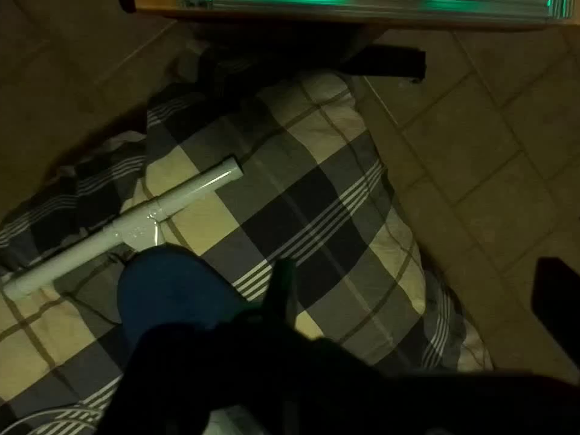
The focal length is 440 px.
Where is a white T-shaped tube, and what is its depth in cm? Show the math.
Location: (130, 224)
Endpoints: (7, 296), (242, 175)
Size in the image = sqrt((242 - 7)^2 + (296 - 175)^2) = 264 px
True size ≈ 35.1 cm
Distance = focal length * true size / size in the image = 440 * 35.1 / 264 = 58.5 cm
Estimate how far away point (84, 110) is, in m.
1.13
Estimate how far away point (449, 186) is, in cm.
139.0
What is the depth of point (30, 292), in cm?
59.6
